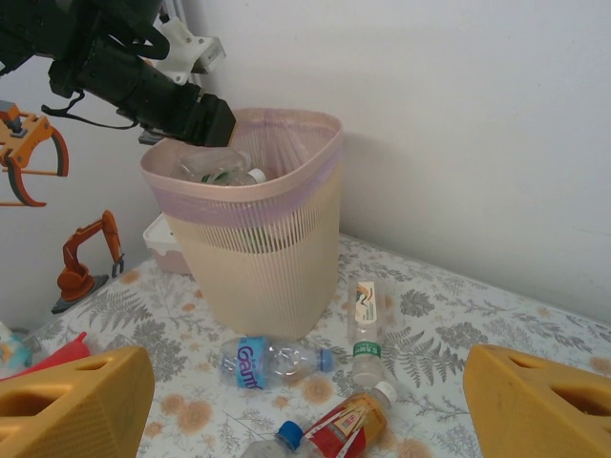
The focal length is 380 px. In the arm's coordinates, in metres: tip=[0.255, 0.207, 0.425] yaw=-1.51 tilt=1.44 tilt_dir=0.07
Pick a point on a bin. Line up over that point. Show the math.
Bin: at (260, 242)
Going straight down, the gripper lands: below the image
Error right in the image ~ -0.075 m
Error up in the image ~ 0.312 m
Image right, in the arm's axes = (cos(yaw), sin(yaw)) = (cos(-1.51), sin(-1.51)) = (0.061, -0.998)
Image up, in the arm's axes = (-sin(yaw), cos(yaw)) = (0.998, 0.061)
Move = error right * image right + error up * image up = -0.075 * (0.061, -0.998) + 0.312 * (0.998, 0.061) = (0.307, 0.094) m
New position = tip + move = (0.255, 0.207) + (0.307, 0.094) = (0.562, 0.301) m
Distance to move = sqrt(0.307**2 + 0.094**2) = 0.321 m
Lined up before moving (within 0.02 m)? 0.321 >= 0.02, so no
